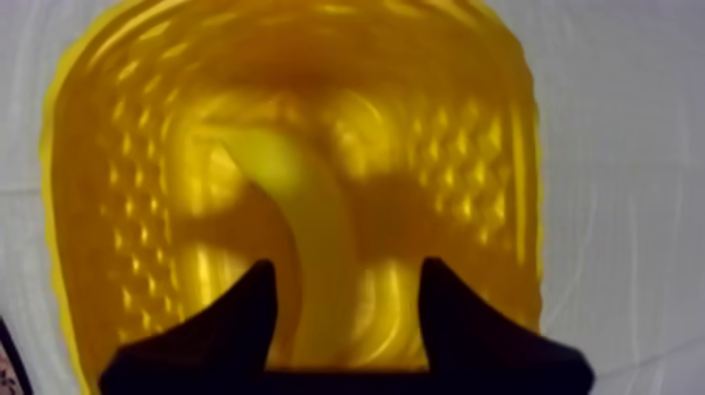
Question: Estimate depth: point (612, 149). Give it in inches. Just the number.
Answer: 10.4

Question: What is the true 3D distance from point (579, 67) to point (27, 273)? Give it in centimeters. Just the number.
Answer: 41.4

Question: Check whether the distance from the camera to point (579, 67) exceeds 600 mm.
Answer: No.

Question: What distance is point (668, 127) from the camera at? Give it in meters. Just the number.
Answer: 0.274

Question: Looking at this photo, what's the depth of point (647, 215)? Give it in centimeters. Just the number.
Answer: 27.3

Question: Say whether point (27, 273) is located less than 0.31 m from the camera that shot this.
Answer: Yes.

